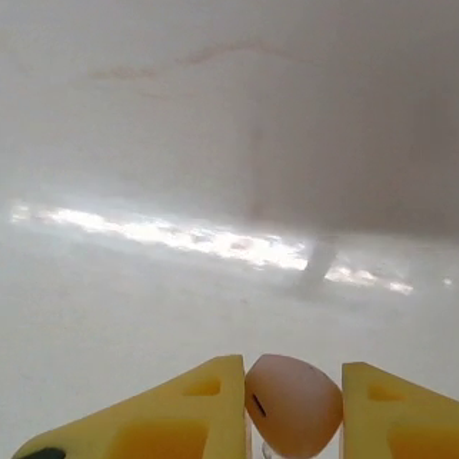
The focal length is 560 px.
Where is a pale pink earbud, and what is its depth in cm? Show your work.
Position in the image: (295, 405)
Opposite edges: (248, 373), (332, 437)
Apparent size = √((332 − 248)² + (437 − 373)²) = 106 px
Actual size ≈ 1.5 cm
Distance from the camera = focal length × actual size ÷ apparent size = 560 × 1.5 ÷ 106 = 7.9 cm
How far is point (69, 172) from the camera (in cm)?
12.4
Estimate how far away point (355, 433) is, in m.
0.067
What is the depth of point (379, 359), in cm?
13.2
